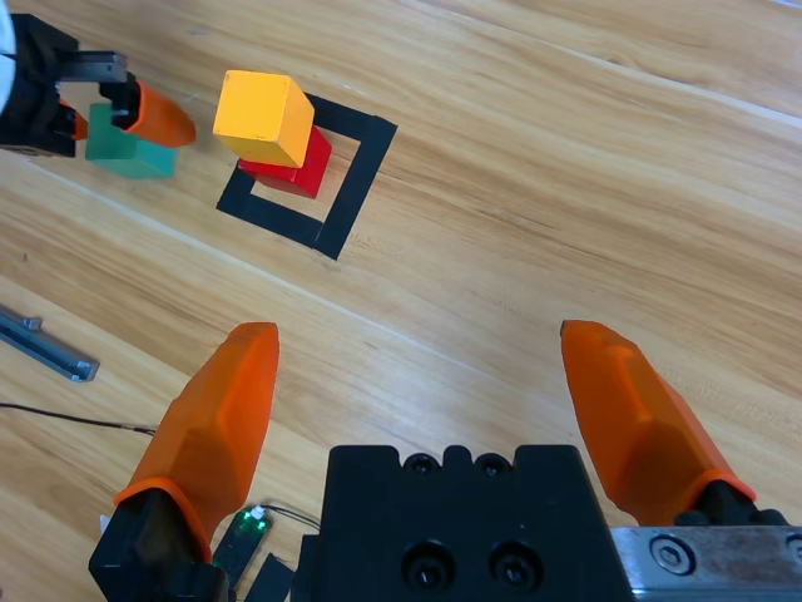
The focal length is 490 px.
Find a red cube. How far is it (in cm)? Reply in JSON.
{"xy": [302, 181], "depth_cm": 31.9}
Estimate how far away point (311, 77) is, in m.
0.353
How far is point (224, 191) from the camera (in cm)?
35.9
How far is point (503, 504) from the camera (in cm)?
7.3
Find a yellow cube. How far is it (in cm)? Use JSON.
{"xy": [266, 113], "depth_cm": 26.8}
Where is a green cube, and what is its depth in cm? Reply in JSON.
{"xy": [118, 151], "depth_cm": 33.1}
